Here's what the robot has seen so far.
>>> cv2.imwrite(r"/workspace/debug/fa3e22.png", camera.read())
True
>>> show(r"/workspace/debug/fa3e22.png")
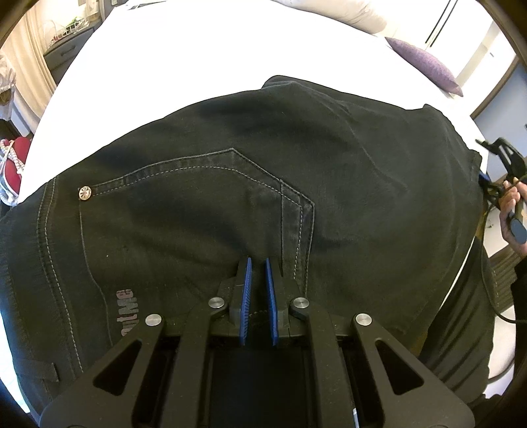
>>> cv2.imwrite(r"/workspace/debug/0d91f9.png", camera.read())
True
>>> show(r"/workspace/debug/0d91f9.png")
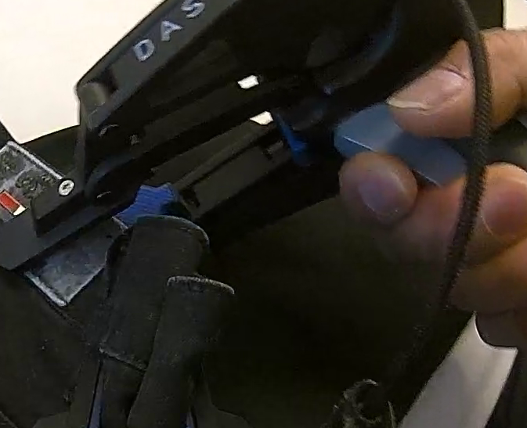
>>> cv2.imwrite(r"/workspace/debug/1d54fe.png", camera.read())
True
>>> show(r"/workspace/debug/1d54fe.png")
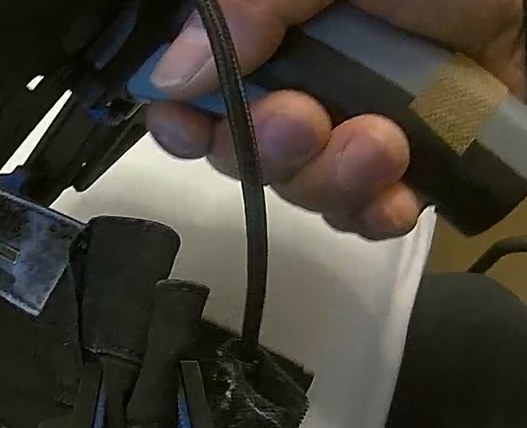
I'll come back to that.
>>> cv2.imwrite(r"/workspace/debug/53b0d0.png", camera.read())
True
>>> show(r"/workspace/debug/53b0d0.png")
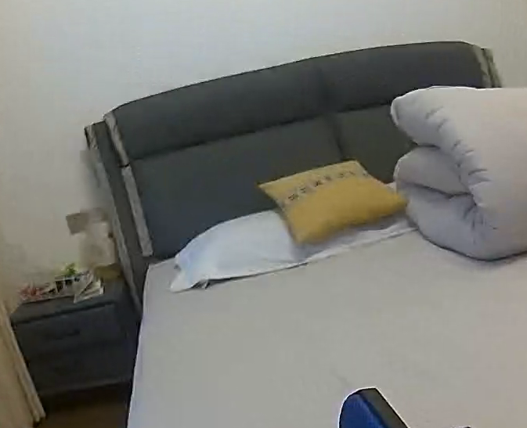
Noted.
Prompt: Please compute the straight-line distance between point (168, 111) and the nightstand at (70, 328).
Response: 38.2 inches.

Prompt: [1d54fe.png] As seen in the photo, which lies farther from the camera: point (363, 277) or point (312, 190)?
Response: Point (363, 277).

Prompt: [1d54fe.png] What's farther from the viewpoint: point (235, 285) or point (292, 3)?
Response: Point (235, 285).

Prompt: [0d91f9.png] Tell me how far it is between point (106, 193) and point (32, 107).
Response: 11.0 inches.

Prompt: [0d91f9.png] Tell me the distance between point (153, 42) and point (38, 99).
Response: 12.9 inches.

